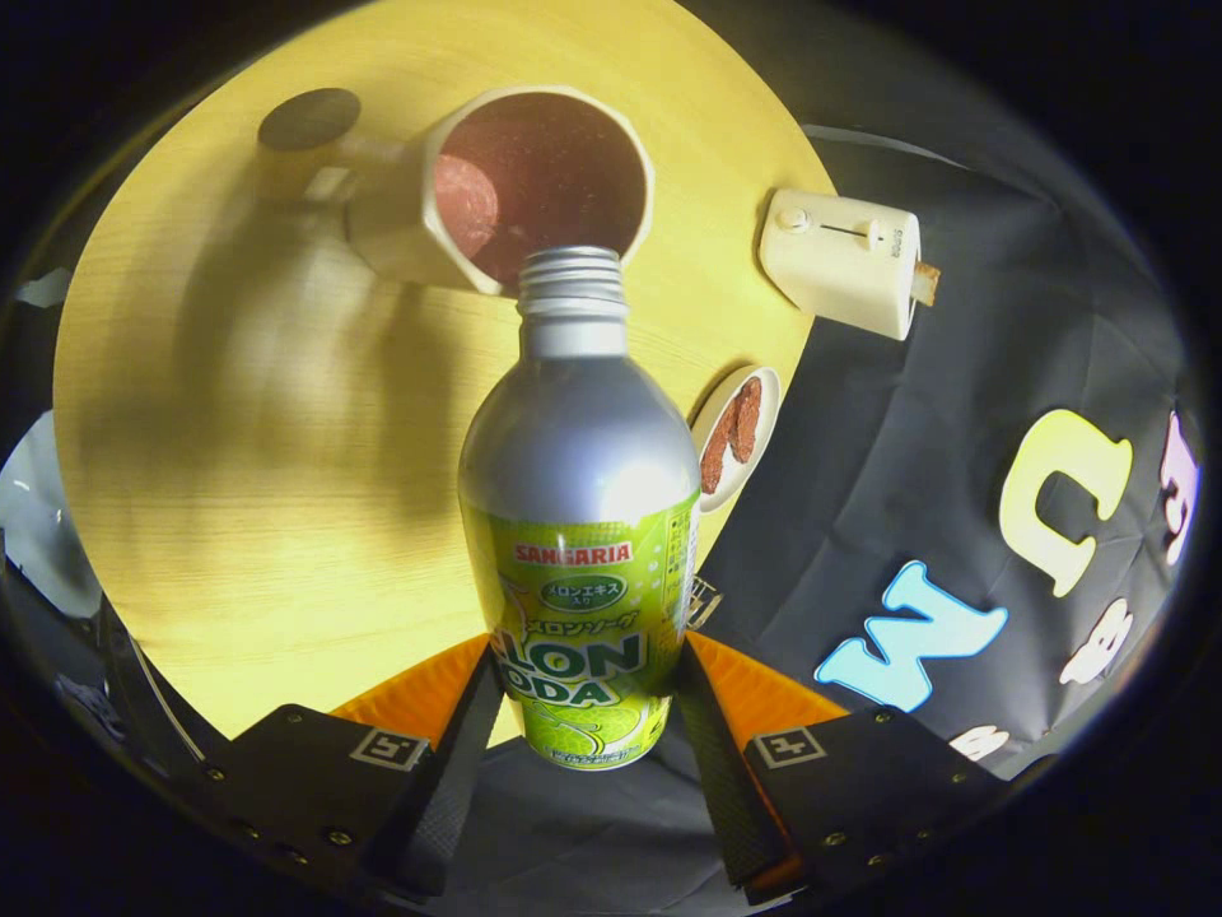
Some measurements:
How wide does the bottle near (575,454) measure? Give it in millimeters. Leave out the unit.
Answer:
57
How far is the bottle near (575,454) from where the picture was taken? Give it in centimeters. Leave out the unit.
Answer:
8.6
